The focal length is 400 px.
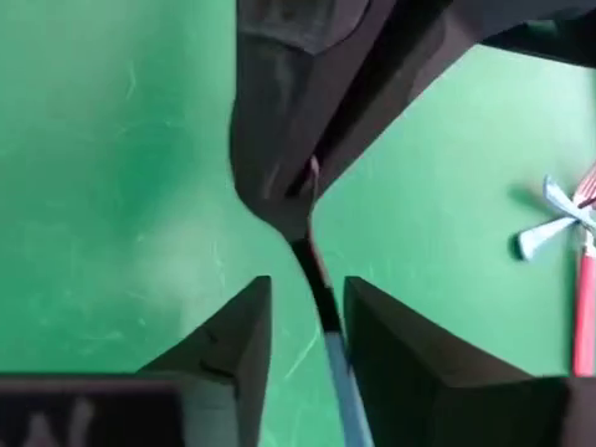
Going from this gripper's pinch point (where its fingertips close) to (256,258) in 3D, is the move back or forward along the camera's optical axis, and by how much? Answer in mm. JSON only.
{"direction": "forward", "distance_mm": 79}

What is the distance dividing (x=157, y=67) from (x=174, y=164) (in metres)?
0.045

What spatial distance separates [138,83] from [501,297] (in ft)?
0.852

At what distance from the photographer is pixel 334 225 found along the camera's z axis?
0.216 metres

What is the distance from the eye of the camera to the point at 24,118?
145 millimetres

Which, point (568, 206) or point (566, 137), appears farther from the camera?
point (566, 137)

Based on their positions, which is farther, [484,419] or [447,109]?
[447,109]

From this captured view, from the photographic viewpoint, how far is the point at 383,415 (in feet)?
0.260

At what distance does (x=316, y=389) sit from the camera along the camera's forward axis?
0.194 meters

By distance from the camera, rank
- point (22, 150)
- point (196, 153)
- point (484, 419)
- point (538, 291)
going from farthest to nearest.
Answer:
point (538, 291) → point (196, 153) → point (22, 150) → point (484, 419)

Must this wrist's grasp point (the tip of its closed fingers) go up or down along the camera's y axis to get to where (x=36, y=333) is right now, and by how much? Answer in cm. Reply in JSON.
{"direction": "down", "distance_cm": 2.0}

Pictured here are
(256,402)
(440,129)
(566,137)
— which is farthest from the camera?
(566,137)

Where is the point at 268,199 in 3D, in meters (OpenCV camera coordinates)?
(-0.007, -0.005, 0.091)

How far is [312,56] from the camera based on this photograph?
7.3 centimetres

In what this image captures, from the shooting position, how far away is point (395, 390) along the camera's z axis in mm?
73

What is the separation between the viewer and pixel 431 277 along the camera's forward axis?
0.249 meters

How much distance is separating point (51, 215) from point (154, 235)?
0.039 m

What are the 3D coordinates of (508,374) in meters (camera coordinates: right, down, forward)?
(0.031, 0.022, 0.061)

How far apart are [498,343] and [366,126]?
0.781 ft

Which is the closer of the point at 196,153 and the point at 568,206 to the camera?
the point at 196,153

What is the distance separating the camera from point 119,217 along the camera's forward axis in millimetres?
158

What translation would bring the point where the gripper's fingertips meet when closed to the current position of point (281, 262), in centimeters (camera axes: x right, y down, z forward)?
(-1.2, 0.0, 8.5)

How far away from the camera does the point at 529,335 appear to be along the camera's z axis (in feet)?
0.961

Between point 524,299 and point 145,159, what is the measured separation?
0.891ft

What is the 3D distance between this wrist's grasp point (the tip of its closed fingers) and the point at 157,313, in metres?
0.081

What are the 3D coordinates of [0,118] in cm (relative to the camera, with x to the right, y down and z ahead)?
(-10.9, -3.9, 14.1)

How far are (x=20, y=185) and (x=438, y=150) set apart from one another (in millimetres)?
237
